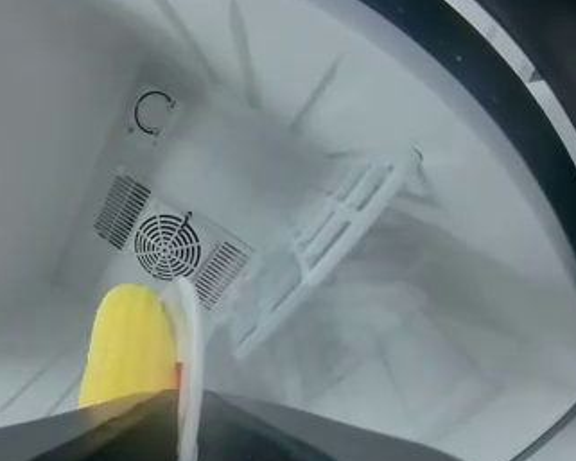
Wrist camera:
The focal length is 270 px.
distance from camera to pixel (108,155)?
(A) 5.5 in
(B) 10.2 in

(B) 10.2 in

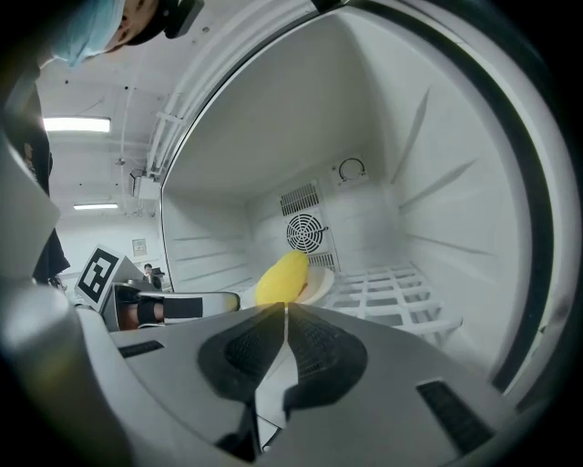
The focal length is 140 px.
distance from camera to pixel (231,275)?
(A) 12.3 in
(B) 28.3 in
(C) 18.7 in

(A) 12.3 in

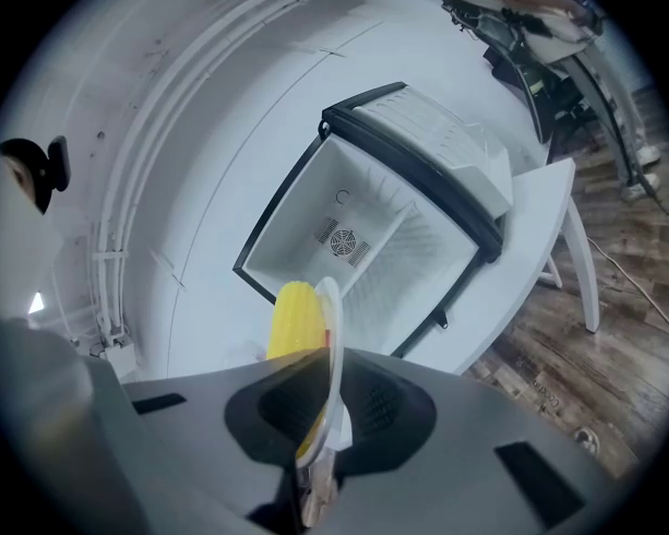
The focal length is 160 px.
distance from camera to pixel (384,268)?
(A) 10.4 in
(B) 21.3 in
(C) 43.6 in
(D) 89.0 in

(B) 21.3 in

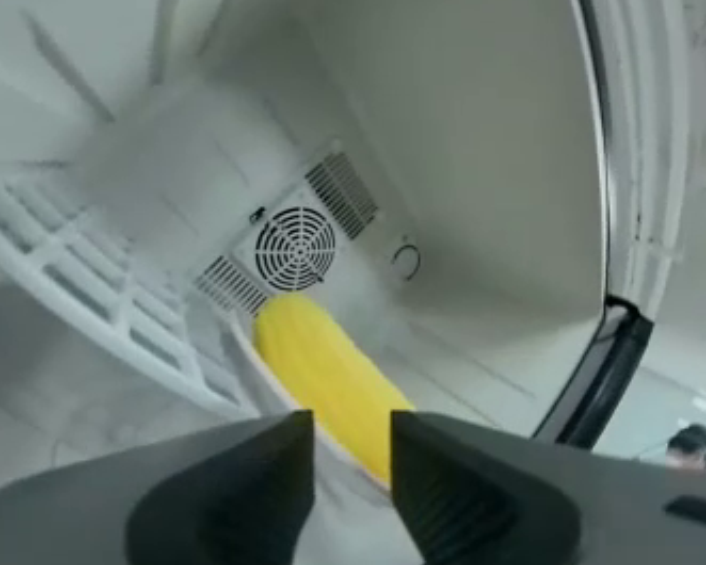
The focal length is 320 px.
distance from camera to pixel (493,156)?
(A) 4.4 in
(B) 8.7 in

(B) 8.7 in

